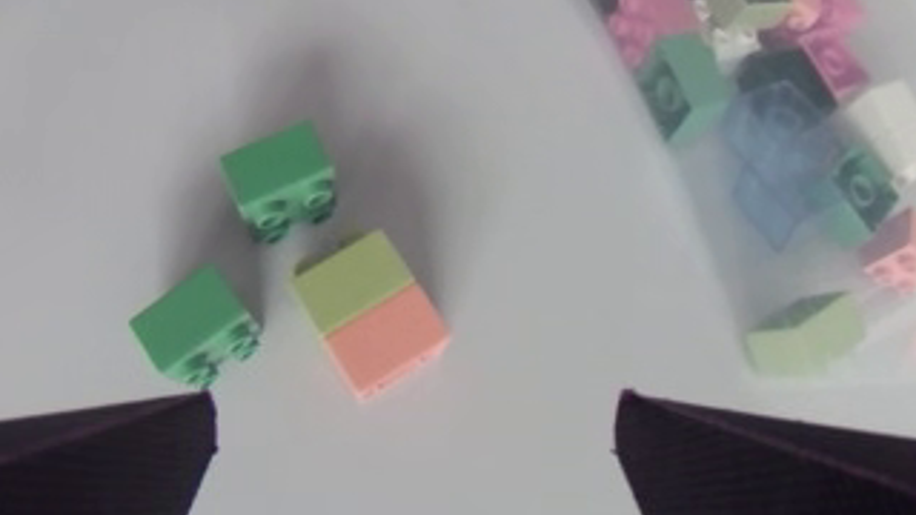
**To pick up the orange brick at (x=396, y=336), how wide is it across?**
It's about 2.1 cm across.

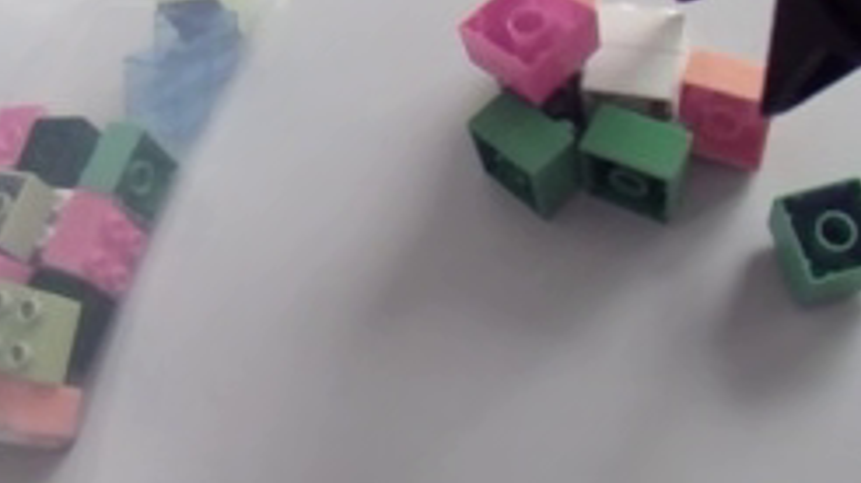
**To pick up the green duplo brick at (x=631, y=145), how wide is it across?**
It's about 3.4 cm across.

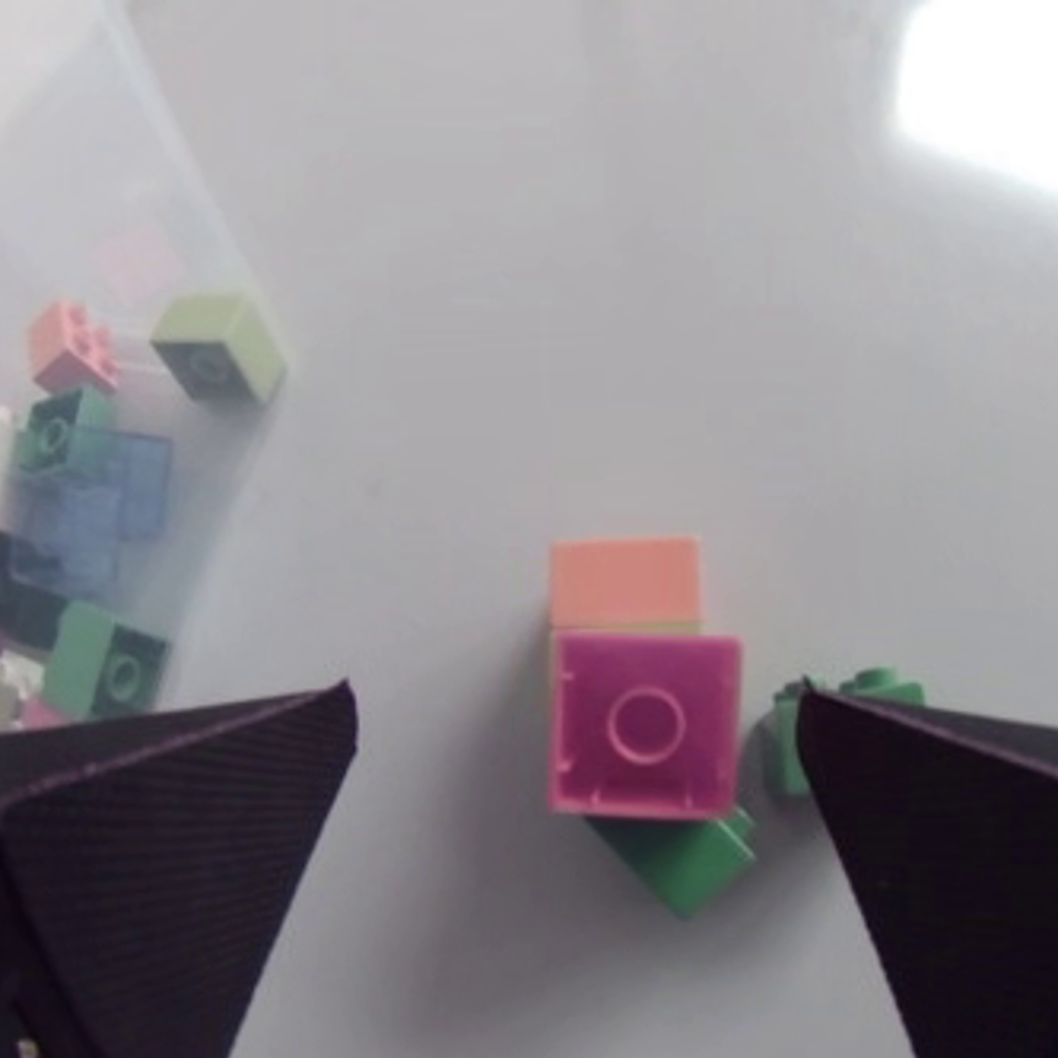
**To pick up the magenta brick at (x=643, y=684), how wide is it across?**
It's about 3.1 cm across.

